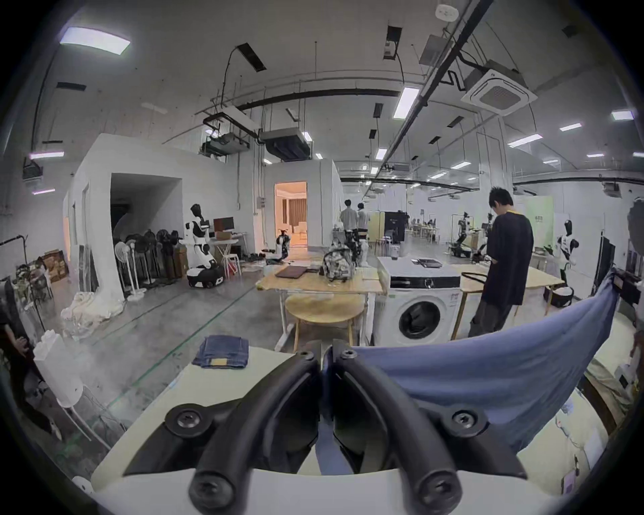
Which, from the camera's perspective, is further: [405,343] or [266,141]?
[266,141]

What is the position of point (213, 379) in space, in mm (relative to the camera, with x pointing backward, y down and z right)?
(-646, 537, -480)

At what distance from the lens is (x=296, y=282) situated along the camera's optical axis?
1.499 metres

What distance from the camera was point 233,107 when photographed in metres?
2.579

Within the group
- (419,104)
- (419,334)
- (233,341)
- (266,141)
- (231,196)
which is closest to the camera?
(233,341)

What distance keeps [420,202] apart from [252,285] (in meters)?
7.532

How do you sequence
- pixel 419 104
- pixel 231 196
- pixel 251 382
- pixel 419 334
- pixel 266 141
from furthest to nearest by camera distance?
pixel 231 196, pixel 266 141, pixel 419 104, pixel 419 334, pixel 251 382

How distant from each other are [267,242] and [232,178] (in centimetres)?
249.0

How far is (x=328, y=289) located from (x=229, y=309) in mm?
1831

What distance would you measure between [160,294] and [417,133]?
10.485 metres

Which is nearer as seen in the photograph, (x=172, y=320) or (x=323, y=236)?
(x=172, y=320)

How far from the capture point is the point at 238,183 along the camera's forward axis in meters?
5.435

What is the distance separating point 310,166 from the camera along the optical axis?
5.782m

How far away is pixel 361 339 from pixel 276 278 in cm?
98.7

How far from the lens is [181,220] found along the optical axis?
12.293 feet

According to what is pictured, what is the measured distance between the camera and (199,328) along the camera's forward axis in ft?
6.317

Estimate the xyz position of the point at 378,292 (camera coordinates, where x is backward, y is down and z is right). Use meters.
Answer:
(-1.289, 0.240, 0.397)

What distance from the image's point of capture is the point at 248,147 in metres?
5.012

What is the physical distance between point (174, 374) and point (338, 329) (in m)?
1.779

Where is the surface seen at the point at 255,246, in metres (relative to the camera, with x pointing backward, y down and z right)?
(-5.804, -0.353, -2.107)

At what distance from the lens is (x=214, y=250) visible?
407.5cm

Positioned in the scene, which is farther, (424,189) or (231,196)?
(424,189)

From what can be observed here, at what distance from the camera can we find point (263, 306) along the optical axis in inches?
103.68
